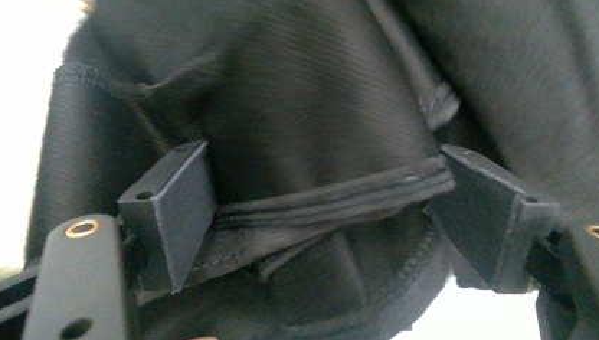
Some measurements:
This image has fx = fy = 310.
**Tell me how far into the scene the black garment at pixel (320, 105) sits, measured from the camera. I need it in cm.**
Around 9.0 cm.

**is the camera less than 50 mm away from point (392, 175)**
No.

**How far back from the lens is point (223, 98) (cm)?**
Around 9.8 cm.

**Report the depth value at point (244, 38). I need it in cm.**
Around 9.1 cm.

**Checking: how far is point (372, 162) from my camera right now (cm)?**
Around 8.9 cm.

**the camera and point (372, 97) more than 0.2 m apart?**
No.

